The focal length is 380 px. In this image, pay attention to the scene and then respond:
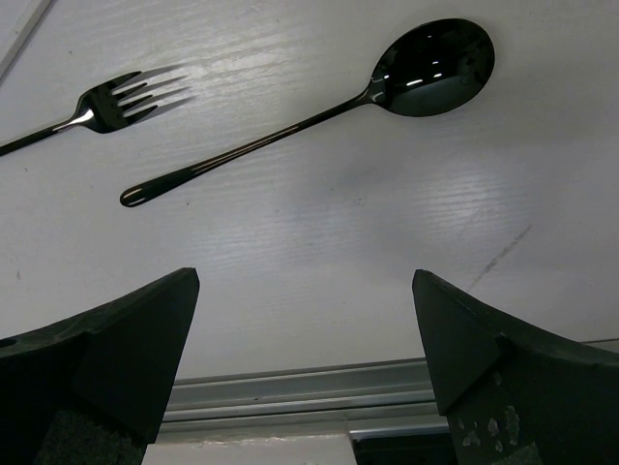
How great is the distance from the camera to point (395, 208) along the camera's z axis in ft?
0.69

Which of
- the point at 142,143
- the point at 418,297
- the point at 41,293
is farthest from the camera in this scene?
the point at 41,293

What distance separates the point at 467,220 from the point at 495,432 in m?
0.14

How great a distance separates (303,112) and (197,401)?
0.820 feet

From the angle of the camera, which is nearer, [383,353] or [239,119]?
[239,119]

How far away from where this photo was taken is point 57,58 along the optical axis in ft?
0.64

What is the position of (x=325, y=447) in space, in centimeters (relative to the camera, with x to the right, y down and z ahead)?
(0.6, 17.1, 29.7)

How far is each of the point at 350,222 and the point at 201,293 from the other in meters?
0.11

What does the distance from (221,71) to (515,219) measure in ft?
0.57

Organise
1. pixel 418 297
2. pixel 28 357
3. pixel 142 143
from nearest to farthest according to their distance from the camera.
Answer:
pixel 28 357, pixel 418 297, pixel 142 143

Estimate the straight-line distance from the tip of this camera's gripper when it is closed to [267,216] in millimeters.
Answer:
81

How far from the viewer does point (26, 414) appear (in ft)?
0.21

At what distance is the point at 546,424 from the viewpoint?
0.209ft

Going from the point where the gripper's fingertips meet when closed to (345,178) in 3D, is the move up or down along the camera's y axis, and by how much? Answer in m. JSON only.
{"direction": "up", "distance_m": 0.047}

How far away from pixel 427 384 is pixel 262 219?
0.17 meters

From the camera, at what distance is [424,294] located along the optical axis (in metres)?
0.14

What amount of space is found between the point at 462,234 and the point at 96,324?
0.603 feet

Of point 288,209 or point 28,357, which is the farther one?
point 288,209

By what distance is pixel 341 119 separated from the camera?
0.633 feet

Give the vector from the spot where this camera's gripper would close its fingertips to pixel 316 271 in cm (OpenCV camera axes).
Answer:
(0.5, 0.7, 8.5)

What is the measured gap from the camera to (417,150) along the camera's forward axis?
0.20 metres

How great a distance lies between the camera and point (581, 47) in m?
0.17

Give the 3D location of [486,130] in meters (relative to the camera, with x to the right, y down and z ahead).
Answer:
(0.083, -0.049, 0.187)

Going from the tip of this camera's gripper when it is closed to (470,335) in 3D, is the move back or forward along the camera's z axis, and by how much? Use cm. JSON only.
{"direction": "back", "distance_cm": 5.5}

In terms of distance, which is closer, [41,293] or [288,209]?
[288,209]

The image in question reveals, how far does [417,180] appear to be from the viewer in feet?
0.67

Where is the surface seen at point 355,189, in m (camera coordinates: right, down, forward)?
(0.020, -0.022, 0.209)
